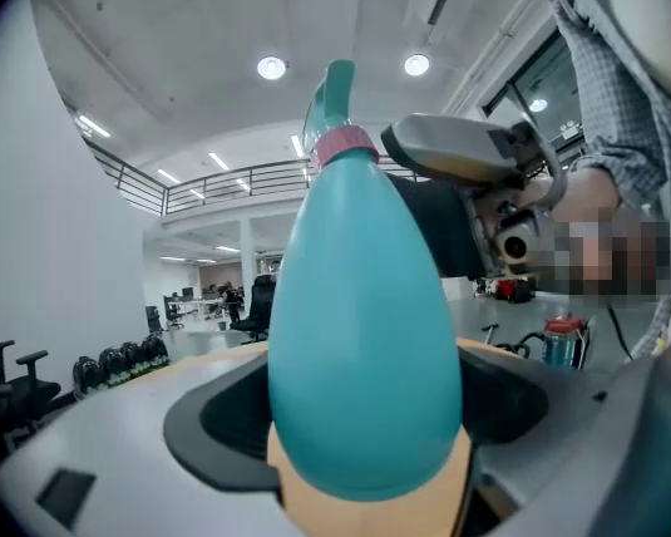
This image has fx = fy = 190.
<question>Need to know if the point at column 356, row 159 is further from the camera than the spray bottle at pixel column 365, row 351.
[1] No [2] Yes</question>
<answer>[2] Yes</answer>
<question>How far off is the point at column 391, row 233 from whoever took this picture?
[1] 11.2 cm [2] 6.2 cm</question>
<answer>[2] 6.2 cm</answer>
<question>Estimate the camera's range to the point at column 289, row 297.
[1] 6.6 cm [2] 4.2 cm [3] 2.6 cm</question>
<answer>[1] 6.6 cm</answer>
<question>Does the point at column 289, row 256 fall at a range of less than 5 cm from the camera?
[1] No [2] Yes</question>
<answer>[1] No</answer>
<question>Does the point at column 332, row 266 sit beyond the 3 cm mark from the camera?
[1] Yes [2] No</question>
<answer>[1] Yes</answer>
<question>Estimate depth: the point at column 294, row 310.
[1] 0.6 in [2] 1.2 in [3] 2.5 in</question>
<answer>[3] 2.5 in</answer>
